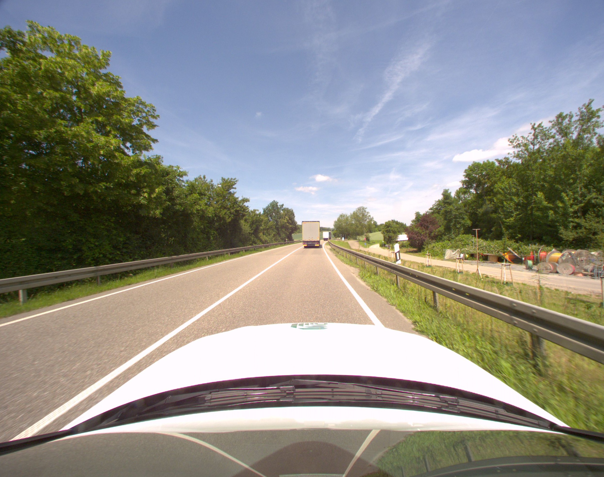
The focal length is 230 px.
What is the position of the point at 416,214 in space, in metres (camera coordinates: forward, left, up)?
(62.87, -30.67, 6.16)

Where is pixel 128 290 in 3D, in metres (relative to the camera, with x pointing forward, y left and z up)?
(7.08, 5.58, -1.65)

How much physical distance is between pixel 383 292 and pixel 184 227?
17789 mm

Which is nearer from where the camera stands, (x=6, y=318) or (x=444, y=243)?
(x=6, y=318)

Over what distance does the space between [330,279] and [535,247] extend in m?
37.8

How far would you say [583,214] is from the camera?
30.0 m

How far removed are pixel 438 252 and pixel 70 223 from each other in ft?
168

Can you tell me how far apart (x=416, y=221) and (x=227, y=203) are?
55.3 metres

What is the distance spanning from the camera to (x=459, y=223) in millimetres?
47782

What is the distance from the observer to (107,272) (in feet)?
25.4

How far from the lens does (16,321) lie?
444 cm

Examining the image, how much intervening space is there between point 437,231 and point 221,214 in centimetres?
4773

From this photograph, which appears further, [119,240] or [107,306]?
[119,240]

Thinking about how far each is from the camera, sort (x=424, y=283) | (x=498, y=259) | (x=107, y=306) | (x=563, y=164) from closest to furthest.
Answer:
1. (x=424, y=283)
2. (x=107, y=306)
3. (x=563, y=164)
4. (x=498, y=259)

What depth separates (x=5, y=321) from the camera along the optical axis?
446 cm

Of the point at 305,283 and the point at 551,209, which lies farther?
the point at 551,209

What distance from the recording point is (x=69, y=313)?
4.89 m

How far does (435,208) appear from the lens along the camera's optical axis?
223 feet

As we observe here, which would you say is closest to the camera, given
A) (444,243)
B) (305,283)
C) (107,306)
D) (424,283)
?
(424,283)

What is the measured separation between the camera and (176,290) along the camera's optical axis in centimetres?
698

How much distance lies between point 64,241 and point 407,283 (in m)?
13.1

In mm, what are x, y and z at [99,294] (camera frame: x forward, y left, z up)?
(6605, 6050, -1651)

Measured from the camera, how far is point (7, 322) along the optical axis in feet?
14.4
